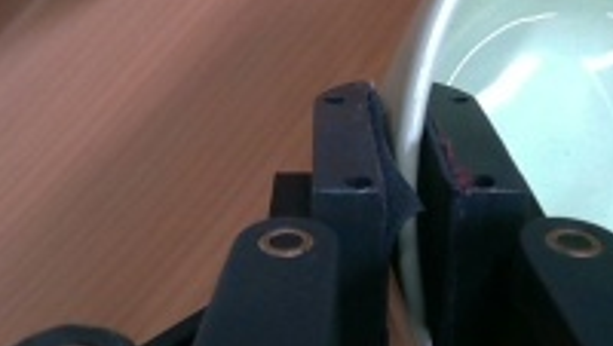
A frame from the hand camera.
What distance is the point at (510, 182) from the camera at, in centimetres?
Around 7.8 centimetres.

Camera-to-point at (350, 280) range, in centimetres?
Around 7.9 centimetres.

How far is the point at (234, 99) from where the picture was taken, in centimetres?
Around 14.5 centimetres.

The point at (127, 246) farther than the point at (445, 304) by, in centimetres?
Around 6.0 centimetres.

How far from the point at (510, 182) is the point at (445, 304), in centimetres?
Around 1.6 centimetres.

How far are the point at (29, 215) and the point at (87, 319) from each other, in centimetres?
Around 2.4 centimetres.

